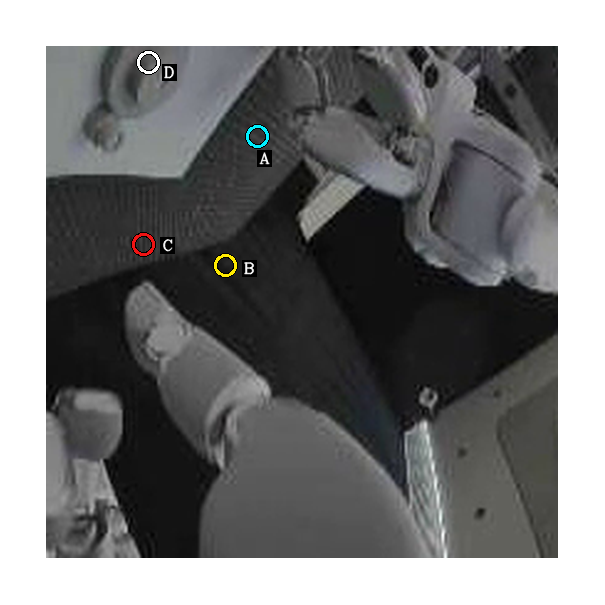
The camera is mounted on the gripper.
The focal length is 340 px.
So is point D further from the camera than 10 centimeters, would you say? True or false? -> true
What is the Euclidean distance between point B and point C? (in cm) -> About 164.4 centimeters, straight-line.
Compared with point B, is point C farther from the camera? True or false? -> false
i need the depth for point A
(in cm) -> Depth: 45.2 centimeters.
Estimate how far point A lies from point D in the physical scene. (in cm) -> Best guess: 29.5 centimeters.
